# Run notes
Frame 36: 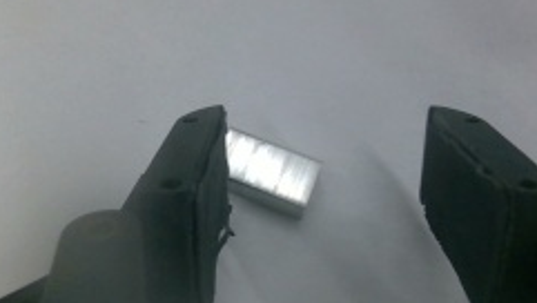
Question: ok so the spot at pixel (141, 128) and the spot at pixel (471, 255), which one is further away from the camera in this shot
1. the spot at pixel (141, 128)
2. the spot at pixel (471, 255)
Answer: 1.

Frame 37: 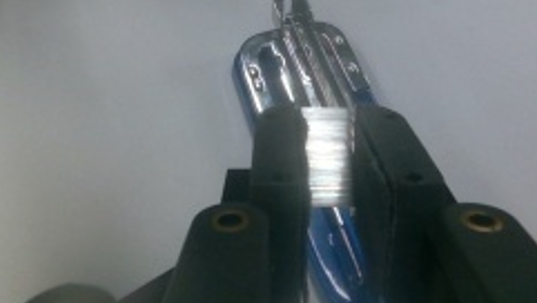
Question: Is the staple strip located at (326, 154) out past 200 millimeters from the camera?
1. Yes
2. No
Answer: 2.

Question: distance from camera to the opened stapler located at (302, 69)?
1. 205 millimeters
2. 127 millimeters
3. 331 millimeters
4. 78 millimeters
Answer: 1.

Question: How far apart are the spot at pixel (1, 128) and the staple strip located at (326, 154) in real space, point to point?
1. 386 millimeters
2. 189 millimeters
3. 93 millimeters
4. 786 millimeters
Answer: 2.

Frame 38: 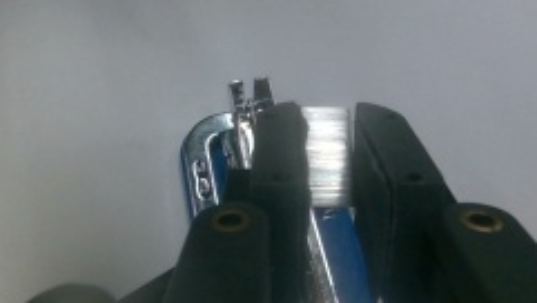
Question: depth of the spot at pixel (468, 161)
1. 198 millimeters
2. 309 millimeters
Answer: 1.

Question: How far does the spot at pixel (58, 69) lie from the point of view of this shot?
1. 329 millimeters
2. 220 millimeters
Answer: 2.

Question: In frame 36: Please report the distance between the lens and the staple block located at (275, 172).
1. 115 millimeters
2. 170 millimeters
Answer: 1.

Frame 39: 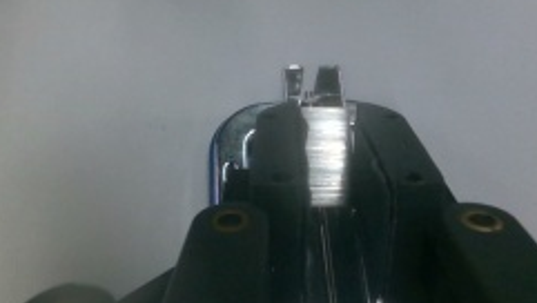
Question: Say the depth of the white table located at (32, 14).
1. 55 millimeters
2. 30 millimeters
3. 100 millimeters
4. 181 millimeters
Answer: 4.

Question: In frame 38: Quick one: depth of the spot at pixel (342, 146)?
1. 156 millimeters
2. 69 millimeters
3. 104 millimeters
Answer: 3.

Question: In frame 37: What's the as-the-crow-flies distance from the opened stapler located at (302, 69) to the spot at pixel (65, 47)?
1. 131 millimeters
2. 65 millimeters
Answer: 1.

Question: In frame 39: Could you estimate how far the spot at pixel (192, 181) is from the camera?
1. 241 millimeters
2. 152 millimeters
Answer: 2.

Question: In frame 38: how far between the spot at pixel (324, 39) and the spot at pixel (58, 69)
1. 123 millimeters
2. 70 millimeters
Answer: 1.

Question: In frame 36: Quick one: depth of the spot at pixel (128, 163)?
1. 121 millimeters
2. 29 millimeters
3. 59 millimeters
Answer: 1.

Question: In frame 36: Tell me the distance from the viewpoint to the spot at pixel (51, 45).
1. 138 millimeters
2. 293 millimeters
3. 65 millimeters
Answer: 1.

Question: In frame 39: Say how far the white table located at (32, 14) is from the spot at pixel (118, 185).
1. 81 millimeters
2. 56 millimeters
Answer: 1.

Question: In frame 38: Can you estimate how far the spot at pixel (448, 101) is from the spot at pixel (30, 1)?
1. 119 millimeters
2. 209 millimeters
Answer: 2.

